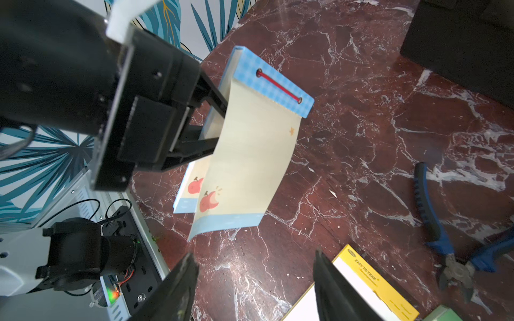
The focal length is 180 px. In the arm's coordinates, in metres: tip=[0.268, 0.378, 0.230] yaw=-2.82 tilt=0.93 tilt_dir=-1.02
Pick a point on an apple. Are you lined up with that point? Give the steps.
Apple: at (207, 203)
Going straight down, the gripper lands at: (293, 252)
Offset right in the image ≈ -0.061 m
Offset up in the image ≈ 0.040 m
Image right, in the arm's axes = (cos(yaw), sin(yaw)) = (cos(-2.82), sin(-2.82)) = (-0.949, -0.316)
Image up, in the arm's axes = (-sin(yaw), cos(yaw)) = (0.316, -0.949)
Move = offset right × image right + offset up × image up = -0.061 × (-0.949, -0.316) + 0.040 × (0.316, -0.949) = (0.071, -0.019) m
New position = tip + move = (0.268, 0.378) + (0.071, -0.019) = (0.339, 0.359) m
Length of the move = √(0.071² + (-0.019)²) = 0.073 m
Lined up (within 0.02 m)? 0.073 ≥ 0.02, so no
